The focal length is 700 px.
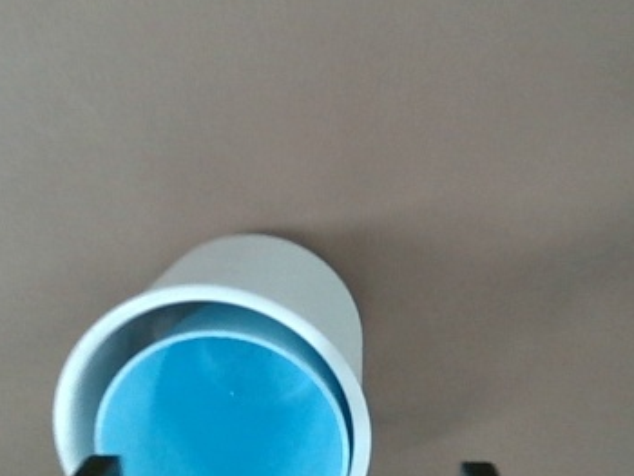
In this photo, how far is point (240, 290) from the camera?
0.19 meters

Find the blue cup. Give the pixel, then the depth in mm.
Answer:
[225, 446], 249 mm

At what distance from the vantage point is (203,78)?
0.841ft

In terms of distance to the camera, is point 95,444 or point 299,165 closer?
point 95,444

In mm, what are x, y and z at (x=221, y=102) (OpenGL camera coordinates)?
(-35, 50, -258)

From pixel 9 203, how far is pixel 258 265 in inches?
4.52

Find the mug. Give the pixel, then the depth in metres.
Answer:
(294, 283), 0.219 metres

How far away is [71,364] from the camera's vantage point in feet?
0.65

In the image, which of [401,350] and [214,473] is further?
[401,350]

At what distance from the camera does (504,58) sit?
0.24m

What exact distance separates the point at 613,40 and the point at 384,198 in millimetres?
96

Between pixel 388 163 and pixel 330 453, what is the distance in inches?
4.10

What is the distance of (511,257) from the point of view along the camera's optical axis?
0.26 meters

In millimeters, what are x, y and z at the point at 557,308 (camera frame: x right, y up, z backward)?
(91, -27, -264)

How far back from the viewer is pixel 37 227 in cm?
27.7

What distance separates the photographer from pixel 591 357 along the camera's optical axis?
0.27 meters

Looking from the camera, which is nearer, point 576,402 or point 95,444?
point 95,444

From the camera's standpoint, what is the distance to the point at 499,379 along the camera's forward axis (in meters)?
0.27
